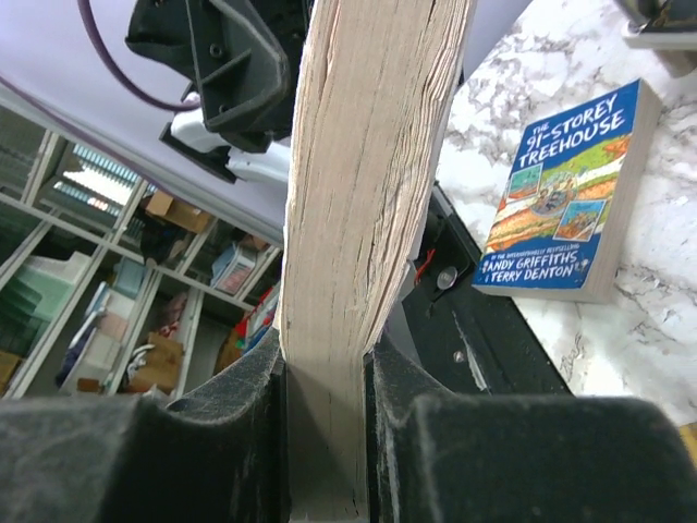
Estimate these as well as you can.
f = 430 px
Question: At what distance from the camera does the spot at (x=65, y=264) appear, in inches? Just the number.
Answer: 91.0

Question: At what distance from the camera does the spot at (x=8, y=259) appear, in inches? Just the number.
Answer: 82.1

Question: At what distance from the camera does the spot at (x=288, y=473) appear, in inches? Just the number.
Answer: 3.9

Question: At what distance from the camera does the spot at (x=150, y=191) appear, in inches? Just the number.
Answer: 88.6

